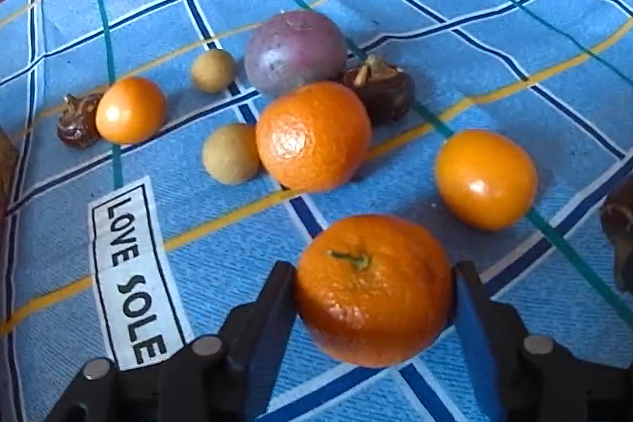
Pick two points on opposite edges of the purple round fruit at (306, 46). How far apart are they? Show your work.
Real size ≈ 5.0 cm
Endpoints: (244, 65), (343, 36)
Size in pixels = √((343 - 244)² + (65 - 36)²) = 103 px
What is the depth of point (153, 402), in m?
0.061
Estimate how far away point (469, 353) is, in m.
0.088
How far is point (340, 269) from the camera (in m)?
0.100
